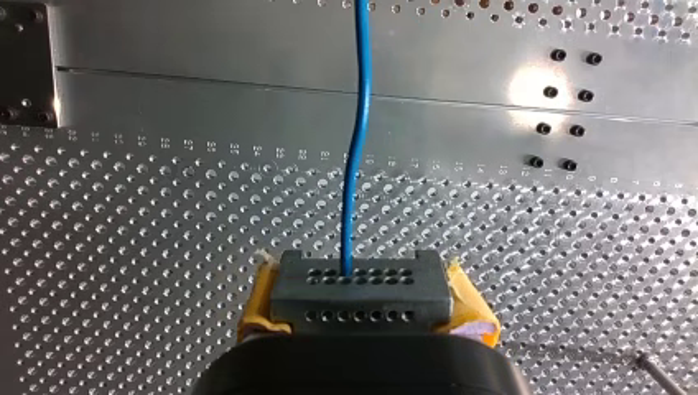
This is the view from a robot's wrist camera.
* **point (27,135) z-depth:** 43 centimetres
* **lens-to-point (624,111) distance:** 43 centimetres
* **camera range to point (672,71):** 42 centimetres
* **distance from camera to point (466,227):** 46 centimetres
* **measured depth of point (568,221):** 46 centimetres
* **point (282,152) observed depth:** 44 centimetres
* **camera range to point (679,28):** 41 centimetres
